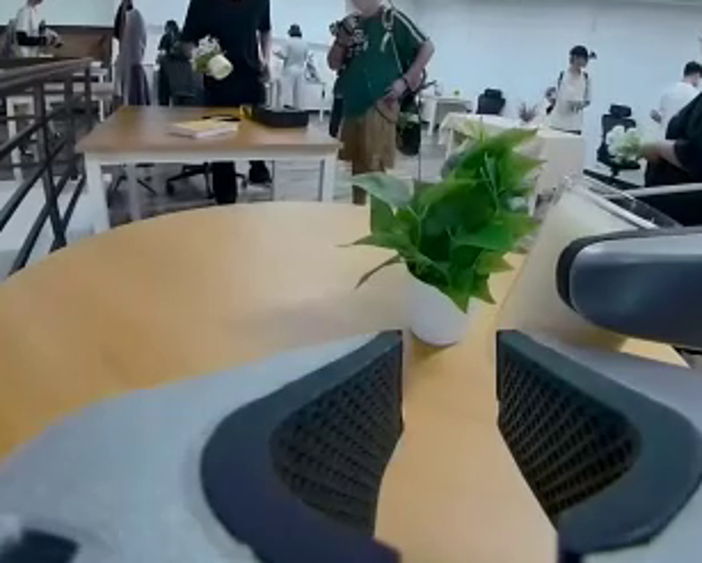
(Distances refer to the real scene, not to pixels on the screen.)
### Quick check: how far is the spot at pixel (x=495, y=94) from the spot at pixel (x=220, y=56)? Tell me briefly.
Estimated: 4.64 m.

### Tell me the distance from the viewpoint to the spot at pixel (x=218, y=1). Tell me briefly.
1.54 m.

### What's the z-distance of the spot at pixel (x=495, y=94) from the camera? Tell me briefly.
4.60 m, roughly.

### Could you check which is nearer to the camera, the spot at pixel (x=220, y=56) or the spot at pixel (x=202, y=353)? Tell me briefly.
The spot at pixel (x=202, y=353).

